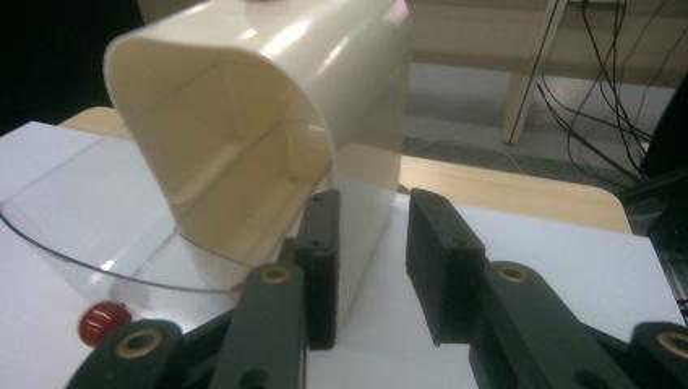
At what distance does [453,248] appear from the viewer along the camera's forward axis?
71 millimetres

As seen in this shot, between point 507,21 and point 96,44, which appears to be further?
point 507,21

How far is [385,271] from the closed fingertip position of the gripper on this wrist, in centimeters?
20.9

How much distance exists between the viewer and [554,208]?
390 mm

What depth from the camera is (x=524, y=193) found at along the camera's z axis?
0.408m

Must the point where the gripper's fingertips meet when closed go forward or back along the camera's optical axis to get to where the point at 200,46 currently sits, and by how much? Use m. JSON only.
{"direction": "forward", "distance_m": 0.027}

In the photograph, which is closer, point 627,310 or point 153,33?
point 153,33

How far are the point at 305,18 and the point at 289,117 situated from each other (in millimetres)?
178

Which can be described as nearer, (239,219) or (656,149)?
(239,219)

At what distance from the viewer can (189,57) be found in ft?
0.712

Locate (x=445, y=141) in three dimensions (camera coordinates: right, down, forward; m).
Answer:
(0.460, -0.237, 1.593)

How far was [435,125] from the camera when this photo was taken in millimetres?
1689

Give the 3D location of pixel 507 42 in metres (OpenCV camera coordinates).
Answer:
(0.614, -0.569, 1.316)

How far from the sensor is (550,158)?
1485mm

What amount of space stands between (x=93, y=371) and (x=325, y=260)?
0.133 ft

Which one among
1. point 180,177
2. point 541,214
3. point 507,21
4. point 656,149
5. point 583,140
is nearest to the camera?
point 180,177

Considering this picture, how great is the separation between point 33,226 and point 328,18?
0.540 feet

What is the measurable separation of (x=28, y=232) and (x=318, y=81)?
5.61 inches

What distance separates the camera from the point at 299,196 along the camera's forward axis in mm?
355

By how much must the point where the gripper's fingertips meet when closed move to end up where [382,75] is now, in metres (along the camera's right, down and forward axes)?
(0.013, -0.074, 0.088)

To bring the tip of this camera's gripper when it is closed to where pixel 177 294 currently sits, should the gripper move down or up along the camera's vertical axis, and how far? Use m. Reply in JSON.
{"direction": "down", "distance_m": 0.026}

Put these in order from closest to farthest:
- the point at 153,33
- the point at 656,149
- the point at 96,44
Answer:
the point at 153,33 < the point at 656,149 < the point at 96,44

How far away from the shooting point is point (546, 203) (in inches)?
15.58

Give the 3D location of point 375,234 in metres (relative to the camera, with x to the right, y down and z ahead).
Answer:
(0.026, 0.032, 0.283)

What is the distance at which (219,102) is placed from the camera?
0.254 m

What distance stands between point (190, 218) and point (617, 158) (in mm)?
1769

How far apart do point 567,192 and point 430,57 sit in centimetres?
117.8
